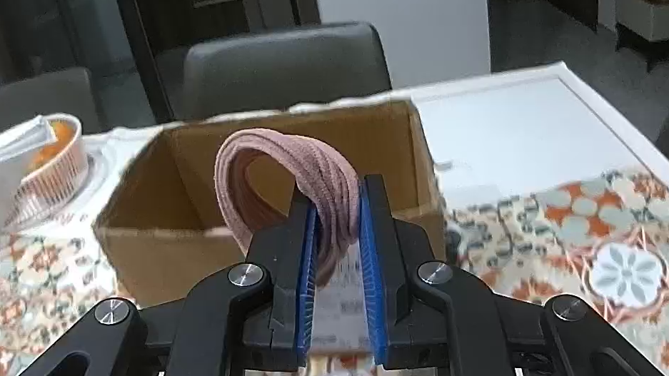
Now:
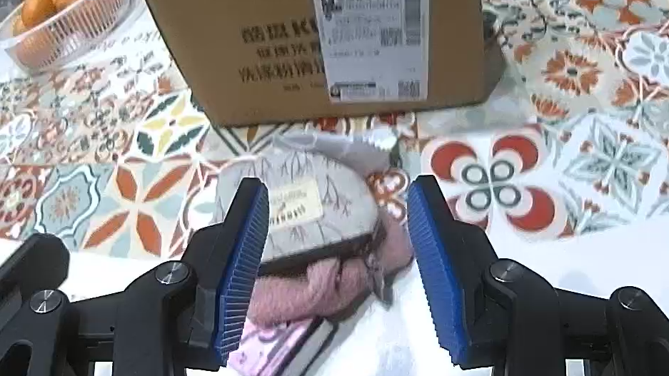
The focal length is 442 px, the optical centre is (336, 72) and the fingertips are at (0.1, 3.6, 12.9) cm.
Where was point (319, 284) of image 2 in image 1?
out of view
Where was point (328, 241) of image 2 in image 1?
out of view
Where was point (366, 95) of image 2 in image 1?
[326, 345]
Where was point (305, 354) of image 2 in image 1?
out of view
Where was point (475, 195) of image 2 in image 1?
out of view
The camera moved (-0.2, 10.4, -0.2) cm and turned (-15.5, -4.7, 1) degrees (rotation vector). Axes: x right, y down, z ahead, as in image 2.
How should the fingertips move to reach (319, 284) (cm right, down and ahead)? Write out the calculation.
In image 1: out of view, so can't triangulate
Depth ≈ 20.7 cm
Right of the camera ≈ -0.8 cm
Down from the camera ≈ 10.8 cm
From the fingertips = (right, down, depth) - fingertips = (-0.8, 10.8, 20.7) - (0.1, 3.6, 12.9) = (-0.9, 7.2, 7.8) cm
Would closing now pinch that exact spot? no
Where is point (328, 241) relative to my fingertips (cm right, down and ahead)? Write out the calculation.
In image 1: out of view, so can't triangulate
Depth ≈ 22.3 cm
Right of the camera ≈ -0.4 cm
Down from the camera ≈ 9.0 cm
From the fingertips = (right, down, depth) - fingertips = (-0.4, 9.0, 22.3) - (0.1, 3.6, 12.9) = (-0.5, 5.4, 9.4) cm
Would closing now pinch that exact spot? no
